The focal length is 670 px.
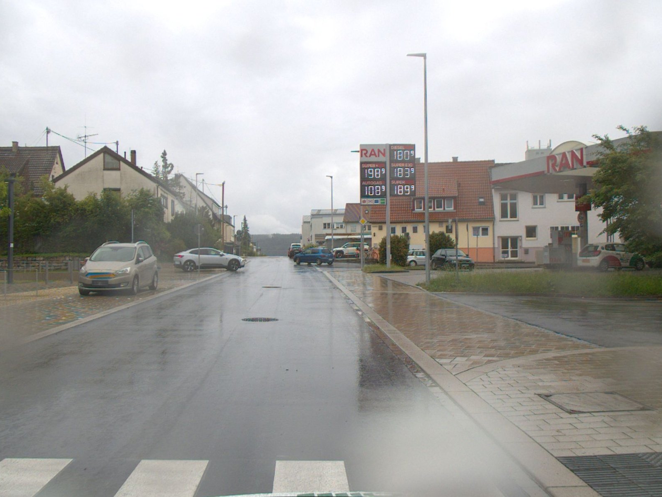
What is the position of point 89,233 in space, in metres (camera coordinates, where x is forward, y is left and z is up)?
(53.20, 19.34, 1.13)

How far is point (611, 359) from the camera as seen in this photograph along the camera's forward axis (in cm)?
880

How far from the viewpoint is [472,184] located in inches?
2621

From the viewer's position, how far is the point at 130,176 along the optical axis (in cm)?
5792

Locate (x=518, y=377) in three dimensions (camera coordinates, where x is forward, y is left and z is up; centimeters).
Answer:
(795, -221, -145)

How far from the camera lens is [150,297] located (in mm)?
19740

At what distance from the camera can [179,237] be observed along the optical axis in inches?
2332

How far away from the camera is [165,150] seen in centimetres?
7539

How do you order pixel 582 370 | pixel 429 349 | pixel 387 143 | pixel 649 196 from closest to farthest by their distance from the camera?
pixel 582 370 < pixel 429 349 < pixel 649 196 < pixel 387 143

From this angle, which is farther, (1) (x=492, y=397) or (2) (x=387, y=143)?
(2) (x=387, y=143)

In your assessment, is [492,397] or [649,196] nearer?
[492,397]

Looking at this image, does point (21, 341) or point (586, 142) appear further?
point (586, 142)

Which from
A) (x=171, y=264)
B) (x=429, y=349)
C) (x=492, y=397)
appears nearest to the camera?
(x=492, y=397)

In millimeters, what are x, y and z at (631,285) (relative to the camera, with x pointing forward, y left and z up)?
(22132, -9830, -1143)

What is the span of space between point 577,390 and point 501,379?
86 centimetres

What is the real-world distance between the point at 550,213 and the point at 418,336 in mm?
55240

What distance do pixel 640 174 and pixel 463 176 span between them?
45.1 metres

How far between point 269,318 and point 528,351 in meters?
6.55

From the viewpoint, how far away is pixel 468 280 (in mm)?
23392

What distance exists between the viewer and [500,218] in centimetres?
6409

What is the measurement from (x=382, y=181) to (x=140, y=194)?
2266 centimetres

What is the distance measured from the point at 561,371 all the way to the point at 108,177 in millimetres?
54849

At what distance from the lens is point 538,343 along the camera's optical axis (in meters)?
10.3
